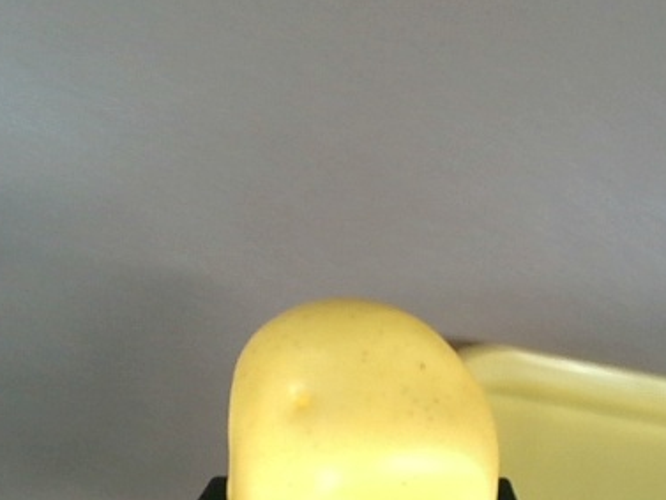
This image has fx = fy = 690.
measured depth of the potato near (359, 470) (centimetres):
11.5
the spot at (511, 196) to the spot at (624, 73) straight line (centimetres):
7.1
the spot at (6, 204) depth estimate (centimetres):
28.6
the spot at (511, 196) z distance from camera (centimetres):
28.2
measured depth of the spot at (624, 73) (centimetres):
27.9
